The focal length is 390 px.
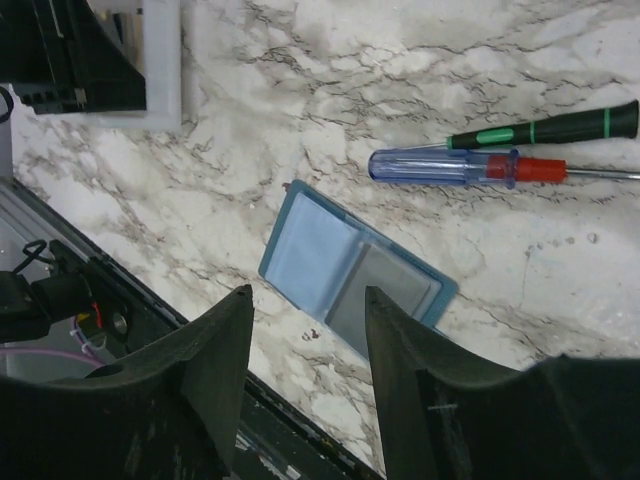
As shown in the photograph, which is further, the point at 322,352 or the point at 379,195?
the point at 322,352

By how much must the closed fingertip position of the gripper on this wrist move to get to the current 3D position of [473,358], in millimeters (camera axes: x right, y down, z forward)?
(36, 4, -70)

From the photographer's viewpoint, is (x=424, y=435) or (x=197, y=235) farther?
(x=197, y=235)

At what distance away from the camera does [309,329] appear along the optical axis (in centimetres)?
36.5

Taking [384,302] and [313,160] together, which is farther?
[313,160]

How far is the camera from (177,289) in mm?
462

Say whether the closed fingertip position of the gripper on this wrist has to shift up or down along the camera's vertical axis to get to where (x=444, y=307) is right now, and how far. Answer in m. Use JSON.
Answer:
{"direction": "down", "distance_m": 0.028}

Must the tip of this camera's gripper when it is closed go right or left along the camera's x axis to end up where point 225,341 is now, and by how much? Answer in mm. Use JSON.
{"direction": "left", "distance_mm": 21}

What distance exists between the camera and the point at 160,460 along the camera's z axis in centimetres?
6.7

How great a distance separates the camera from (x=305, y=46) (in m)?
0.301

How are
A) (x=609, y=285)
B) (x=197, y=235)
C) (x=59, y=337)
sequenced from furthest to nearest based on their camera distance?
(x=59, y=337)
(x=197, y=235)
(x=609, y=285)

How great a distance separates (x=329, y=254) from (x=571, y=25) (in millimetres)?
213

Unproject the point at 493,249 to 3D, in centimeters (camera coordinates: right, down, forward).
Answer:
(11.4, 0.4, 26.2)

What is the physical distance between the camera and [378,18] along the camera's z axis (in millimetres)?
267

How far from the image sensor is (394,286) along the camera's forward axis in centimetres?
29.3

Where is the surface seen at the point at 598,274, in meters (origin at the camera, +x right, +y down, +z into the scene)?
(0.165, 0.019, 0.233)

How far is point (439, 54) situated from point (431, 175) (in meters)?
0.078

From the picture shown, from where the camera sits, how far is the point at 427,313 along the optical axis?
290mm

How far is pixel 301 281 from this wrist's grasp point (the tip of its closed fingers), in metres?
0.194

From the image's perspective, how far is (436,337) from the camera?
0.303 ft

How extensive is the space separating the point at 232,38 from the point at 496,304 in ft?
0.994

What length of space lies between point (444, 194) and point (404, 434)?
219mm

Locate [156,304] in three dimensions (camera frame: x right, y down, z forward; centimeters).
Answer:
(-21.2, 7.8, 49.7)

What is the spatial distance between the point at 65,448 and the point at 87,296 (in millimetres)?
586

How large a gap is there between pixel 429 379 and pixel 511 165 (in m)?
0.202

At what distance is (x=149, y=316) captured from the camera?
20.00 inches

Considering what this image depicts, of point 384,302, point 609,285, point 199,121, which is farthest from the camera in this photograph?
point 199,121
